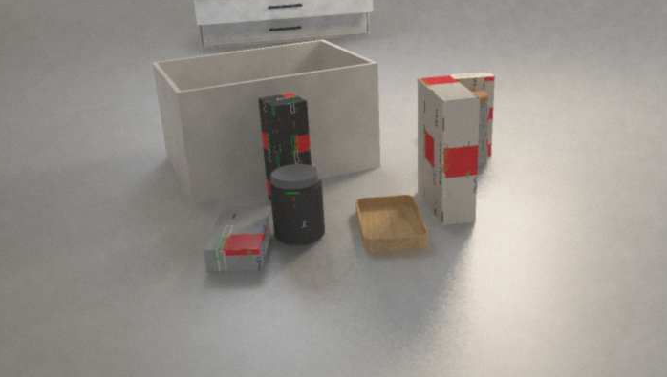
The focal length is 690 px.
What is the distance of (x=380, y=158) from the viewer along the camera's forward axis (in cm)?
150.3

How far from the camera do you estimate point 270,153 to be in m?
1.26

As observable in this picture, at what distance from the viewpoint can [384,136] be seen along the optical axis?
5.397 feet

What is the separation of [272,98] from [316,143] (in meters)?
0.17

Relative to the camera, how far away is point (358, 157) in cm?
143.2

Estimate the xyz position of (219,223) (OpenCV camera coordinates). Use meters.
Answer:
(-0.191, 0.059, 1.150)

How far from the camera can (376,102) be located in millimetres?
1403

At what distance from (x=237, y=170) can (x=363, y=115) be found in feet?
0.91

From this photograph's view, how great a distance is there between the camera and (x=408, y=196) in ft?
4.12

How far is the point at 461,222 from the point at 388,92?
0.89 metres

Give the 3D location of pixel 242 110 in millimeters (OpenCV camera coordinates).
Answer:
(-172, -148, 1302)

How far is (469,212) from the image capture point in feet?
3.88

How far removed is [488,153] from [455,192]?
350mm

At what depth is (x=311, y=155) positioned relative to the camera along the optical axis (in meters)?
1.39

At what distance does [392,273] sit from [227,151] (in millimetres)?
447

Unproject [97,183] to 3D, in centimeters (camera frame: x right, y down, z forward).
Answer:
(-49.9, -1.0, 145.6)

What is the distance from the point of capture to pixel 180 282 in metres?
1.05

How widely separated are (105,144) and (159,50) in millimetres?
1203
